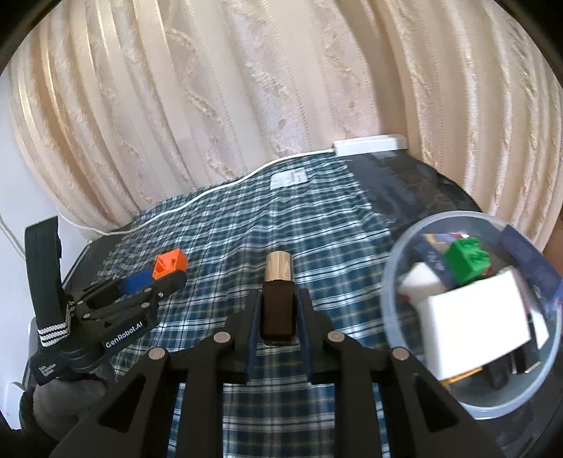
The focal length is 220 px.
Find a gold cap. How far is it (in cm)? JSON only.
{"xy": [278, 266], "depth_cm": 13.2}
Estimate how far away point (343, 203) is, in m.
0.328
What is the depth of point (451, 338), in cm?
9.0
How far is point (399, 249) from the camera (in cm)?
18.8
